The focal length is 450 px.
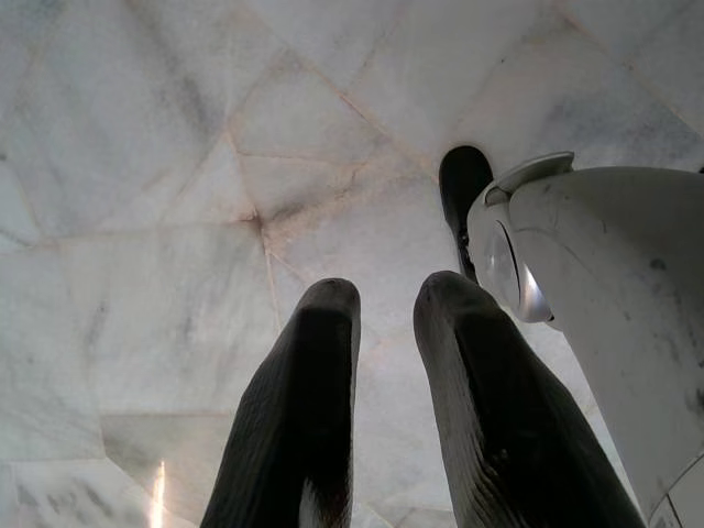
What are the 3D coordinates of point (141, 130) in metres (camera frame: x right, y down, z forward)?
(-0.320, -0.198, 0.665)

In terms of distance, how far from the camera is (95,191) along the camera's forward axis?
705mm

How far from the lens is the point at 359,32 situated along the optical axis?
0.589 metres

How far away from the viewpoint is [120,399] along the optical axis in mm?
795

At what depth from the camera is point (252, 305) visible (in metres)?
0.706

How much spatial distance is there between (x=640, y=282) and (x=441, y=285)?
0.071 m

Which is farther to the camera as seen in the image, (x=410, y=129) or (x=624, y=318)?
(x=410, y=129)

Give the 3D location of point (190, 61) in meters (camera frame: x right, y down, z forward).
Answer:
(-0.233, -0.285, 0.629)

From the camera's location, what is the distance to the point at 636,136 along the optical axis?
1.874 ft

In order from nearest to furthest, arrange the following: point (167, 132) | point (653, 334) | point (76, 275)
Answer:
point (653, 334)
point (167, 132)
point (76, 275)

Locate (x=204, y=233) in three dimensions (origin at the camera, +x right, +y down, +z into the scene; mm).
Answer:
(-234, -45, 691)

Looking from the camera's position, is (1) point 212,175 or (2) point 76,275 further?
(2) point 76,275

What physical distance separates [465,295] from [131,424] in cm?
88.3

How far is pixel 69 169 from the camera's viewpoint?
2.303 feet

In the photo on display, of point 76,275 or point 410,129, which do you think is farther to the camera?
point 76,275

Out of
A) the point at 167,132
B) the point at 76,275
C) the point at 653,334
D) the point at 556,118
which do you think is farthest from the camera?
the point at 76,275

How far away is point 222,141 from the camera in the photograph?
0.650 metres

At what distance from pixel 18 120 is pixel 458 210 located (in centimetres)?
68.7

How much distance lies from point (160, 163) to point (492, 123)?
484 millimetres

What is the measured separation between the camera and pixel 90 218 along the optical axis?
0.718 meters

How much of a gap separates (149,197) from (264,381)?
706 mm

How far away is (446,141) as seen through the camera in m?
0.605

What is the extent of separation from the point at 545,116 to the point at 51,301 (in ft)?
2.758
